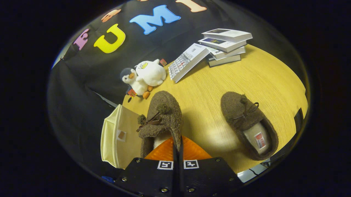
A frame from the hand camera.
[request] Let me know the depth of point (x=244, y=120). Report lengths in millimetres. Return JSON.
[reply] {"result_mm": 159}
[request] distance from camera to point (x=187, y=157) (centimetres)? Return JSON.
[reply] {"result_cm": 8.2}
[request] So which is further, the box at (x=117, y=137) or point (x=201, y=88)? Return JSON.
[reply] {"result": "point (x=201, y=88)"}
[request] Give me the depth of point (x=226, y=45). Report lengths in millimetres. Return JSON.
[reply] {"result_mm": 263}
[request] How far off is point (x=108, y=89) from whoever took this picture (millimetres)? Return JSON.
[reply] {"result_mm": 774}
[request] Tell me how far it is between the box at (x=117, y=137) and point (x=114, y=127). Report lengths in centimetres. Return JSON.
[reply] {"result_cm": 3.6}
